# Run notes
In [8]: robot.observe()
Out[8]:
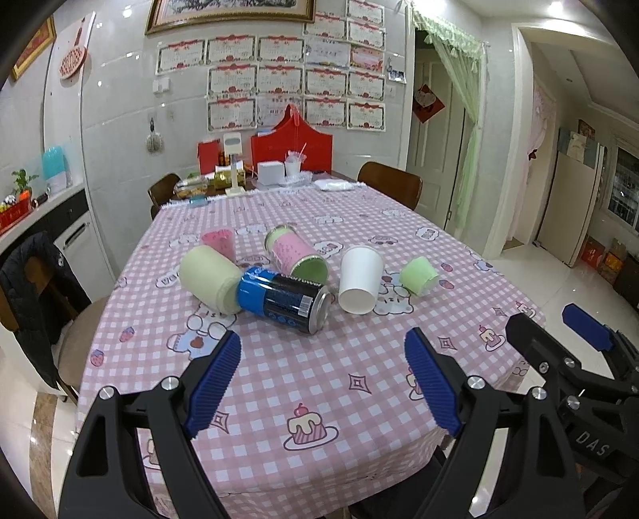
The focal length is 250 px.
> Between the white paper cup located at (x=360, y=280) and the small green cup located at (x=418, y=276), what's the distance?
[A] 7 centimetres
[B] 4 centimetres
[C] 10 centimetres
[C] 10 centimetres
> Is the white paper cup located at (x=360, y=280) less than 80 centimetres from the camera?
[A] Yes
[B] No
[A] Yes
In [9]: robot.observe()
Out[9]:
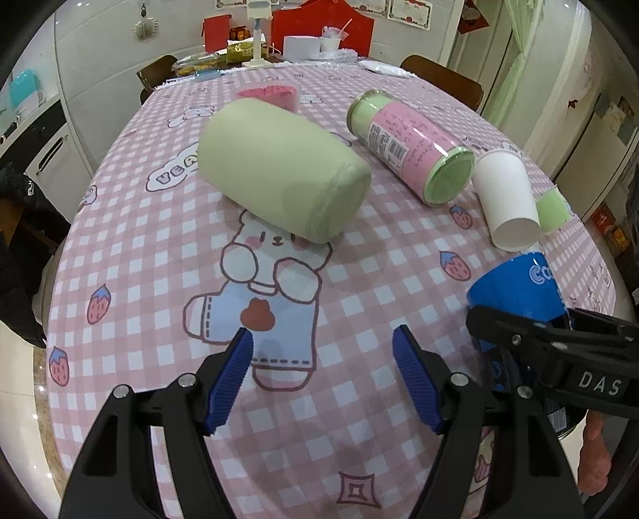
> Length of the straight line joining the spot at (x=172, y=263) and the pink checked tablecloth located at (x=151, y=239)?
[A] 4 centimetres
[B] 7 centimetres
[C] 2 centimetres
[A] 4 centimetres
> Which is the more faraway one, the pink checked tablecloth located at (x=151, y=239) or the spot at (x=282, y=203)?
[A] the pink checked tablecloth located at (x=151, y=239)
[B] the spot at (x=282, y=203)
[A] the pink checked tablecloth located at (x=151, y=239)
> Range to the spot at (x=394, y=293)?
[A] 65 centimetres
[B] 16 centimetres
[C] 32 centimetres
[B] 16 centimetres
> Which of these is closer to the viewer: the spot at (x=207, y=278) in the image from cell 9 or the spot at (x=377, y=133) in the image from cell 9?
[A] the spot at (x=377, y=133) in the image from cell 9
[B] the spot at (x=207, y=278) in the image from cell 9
[B] the spot at (x=207, y=278) in the image from cell 9
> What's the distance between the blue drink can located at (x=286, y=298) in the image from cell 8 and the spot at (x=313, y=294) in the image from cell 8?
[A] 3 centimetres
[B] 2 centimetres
[A] 3 centimetres
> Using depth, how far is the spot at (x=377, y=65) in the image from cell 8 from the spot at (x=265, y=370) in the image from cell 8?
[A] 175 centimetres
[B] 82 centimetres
[A] 175 centimetres
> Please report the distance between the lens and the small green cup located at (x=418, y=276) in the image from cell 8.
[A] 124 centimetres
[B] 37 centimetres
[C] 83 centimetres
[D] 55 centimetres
[B] 37 centimetres
